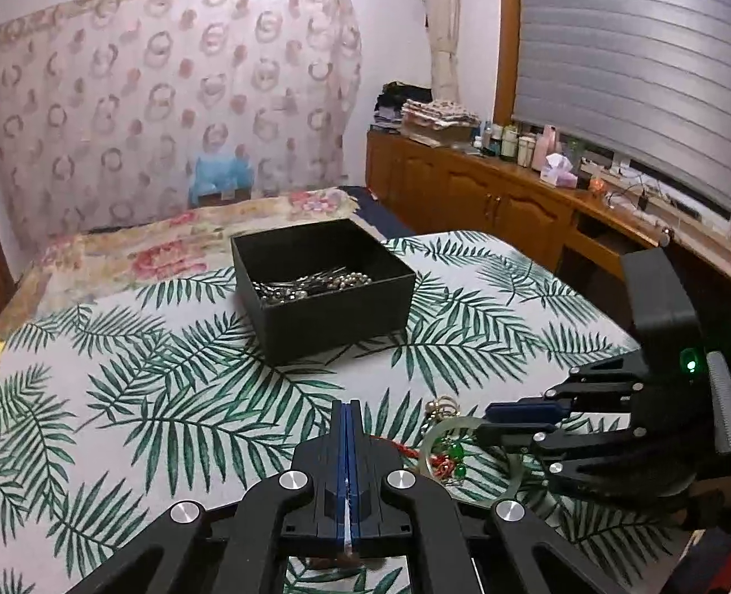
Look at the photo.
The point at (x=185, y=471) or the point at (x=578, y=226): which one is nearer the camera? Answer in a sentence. It's the point at (x=185, y=471).
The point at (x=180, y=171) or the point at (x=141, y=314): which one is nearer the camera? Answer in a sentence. It's the point at (x=141, y=314).
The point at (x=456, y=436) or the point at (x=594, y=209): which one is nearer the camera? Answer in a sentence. It's the point at (x=456, y=436).
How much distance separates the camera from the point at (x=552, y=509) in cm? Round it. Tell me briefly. Close to 17cm.
